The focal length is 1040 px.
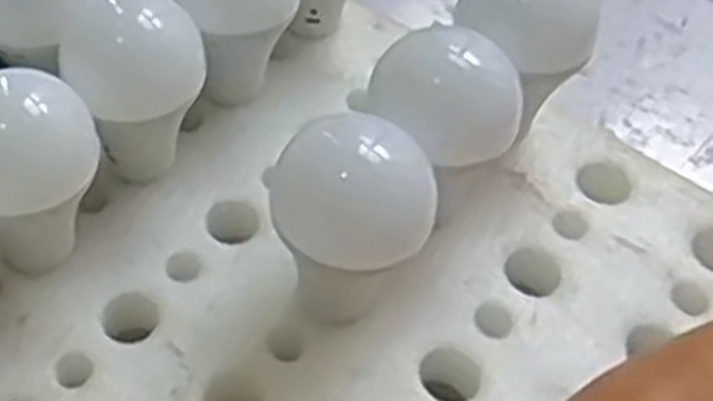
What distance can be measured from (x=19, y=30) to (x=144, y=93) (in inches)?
2.83

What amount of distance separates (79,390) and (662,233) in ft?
0.931

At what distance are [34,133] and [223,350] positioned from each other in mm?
126

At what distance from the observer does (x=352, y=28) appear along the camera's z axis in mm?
592

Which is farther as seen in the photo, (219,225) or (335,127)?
(219,225)

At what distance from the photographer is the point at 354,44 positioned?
585 millimetres

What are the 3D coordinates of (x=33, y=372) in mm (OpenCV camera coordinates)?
(-139, 74, 440)

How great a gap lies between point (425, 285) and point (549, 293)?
5.7 centimetres

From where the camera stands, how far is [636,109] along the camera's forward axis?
67.5cm

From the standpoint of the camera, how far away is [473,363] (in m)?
0.473

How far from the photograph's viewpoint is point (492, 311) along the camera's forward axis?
48.9 cm

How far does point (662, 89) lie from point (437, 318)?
28.5 centimetres

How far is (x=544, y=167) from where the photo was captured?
0.544m

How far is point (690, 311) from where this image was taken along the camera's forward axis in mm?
505

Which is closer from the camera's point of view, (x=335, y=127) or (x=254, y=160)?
(x=335, y=127)

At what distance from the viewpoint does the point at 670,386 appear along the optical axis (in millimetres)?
405

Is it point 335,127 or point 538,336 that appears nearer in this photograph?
point 335,127

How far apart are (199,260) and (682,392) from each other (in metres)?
0.211

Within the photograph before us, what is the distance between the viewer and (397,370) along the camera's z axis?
46.5cm

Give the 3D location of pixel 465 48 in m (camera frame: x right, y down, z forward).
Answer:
(0.047, -0.066, 0.456)

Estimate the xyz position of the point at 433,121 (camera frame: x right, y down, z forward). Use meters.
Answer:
(0.032, -0.034, 0.451)
